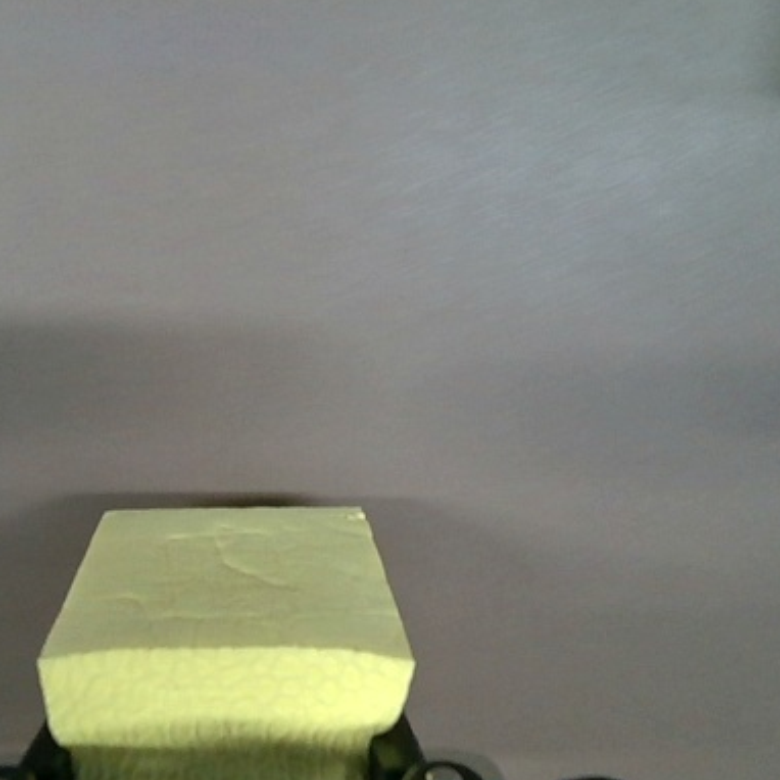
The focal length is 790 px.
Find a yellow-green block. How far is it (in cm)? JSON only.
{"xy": [227, 656], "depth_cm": 11.8}
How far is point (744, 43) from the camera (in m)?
0.19
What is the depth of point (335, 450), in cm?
20.7
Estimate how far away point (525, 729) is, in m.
0.22
